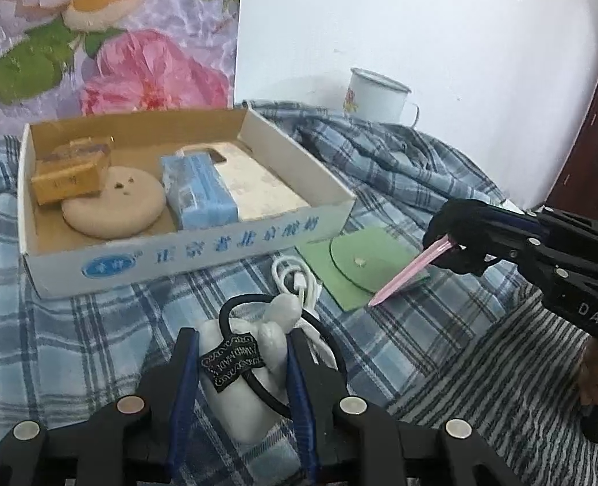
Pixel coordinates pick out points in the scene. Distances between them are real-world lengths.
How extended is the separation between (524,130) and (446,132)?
70.3cm

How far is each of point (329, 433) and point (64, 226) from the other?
9.17 inches

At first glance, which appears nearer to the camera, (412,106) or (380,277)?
(380,277)

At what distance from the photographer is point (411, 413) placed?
0.180 m

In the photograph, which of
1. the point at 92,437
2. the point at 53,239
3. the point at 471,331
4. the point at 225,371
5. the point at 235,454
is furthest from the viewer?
the point at 471,331

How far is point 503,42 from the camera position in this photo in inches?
32.75

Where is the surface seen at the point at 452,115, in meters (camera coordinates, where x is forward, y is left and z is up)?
(0.871, -0.436, 0.345)

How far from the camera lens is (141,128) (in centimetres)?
31.6

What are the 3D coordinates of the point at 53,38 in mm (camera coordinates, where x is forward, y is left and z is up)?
(258, 247, 221)

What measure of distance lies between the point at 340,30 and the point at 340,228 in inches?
16.87

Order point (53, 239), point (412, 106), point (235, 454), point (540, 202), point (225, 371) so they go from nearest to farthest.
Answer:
point (225, 371) → point (235, 454) → point (53, 239) → point (412, 106) → point (540, 202)

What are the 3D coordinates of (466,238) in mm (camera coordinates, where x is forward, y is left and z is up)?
(218, -113, 3)

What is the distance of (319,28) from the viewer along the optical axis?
0.510 m

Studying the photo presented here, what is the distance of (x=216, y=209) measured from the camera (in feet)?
0.794

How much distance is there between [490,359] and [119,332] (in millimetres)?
255

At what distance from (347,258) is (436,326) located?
8.9 centimetres

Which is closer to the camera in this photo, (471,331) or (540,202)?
(471,331)

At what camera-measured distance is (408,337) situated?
0.234m

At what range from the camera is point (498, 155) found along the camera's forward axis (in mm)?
1205

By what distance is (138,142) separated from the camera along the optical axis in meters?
0.323

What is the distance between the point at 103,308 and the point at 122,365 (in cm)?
4.4

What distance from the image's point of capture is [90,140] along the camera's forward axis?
262mm
